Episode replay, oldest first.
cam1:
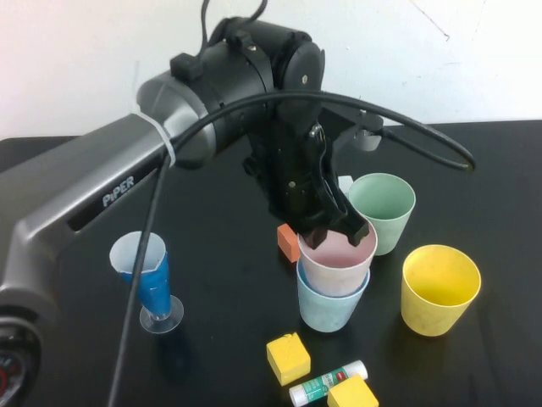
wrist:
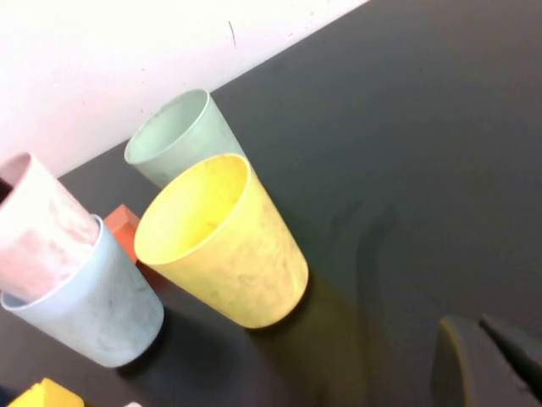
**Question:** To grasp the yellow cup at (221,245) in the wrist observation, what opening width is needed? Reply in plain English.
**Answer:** Maybe 69 millimetres.

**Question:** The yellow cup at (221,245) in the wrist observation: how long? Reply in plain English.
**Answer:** It's about 104 millimetres long.

